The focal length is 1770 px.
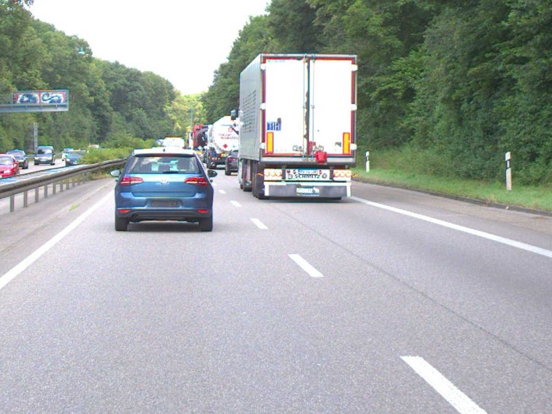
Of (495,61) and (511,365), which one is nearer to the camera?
(511,365)

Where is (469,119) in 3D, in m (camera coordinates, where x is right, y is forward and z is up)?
(7.52, 69.33, 3.38)

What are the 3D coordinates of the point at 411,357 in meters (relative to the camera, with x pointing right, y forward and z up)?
(0.96, 12.77, -1.07)

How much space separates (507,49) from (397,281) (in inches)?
1539

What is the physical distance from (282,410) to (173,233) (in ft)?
64.0

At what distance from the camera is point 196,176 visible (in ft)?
97.5

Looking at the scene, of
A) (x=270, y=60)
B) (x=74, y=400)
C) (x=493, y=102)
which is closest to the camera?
(x=74, y=400)

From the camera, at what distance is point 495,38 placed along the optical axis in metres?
60.4

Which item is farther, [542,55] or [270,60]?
[542,55]

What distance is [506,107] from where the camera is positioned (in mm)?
63933

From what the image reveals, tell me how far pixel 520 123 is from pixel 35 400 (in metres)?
48.2

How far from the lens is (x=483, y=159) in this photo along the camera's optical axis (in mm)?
64004

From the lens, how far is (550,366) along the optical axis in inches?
482

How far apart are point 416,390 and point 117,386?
72.9 inches

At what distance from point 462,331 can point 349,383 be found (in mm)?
3328

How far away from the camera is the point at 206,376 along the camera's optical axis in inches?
453

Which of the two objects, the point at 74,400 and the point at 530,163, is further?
the point at 530,163

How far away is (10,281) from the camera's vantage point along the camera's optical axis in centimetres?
1874

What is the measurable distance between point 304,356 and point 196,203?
1685 cm

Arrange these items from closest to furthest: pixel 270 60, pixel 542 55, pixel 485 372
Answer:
pixel 485 372, pixel 270 60, pixel 542 55

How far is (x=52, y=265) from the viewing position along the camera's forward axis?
843 inches

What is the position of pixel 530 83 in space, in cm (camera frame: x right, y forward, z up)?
(779, 5478, 378)

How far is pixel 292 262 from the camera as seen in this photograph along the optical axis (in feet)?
74.4
